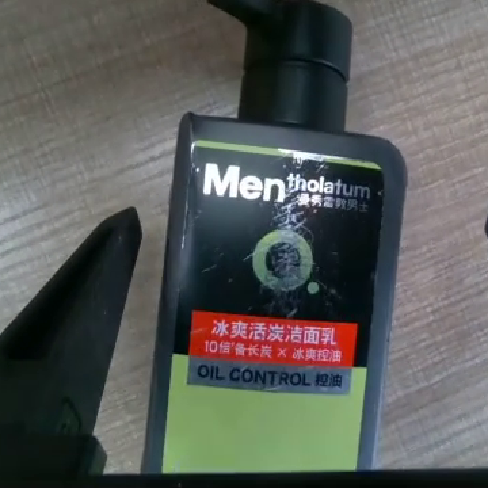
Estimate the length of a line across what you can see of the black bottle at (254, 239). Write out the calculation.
True size ~ 5.7 cm
Edges: (169, 230), (396, 254)
Size in pixels = sqrt((396 - 169)**2 + (254 - 230)**2) = 228 px
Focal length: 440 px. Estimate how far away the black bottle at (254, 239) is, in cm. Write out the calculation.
Depth = focal length * true size / size in pixels = 440 * 5.7 / 228 = 11.0 cm
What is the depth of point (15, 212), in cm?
15.3
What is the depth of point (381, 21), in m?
0.160
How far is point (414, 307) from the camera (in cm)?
16.6
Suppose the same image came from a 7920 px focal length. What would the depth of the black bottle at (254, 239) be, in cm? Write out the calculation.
Depth = focal length * true size / size in pixels = 7920 * 5.7 / 228 = 198.0 cm
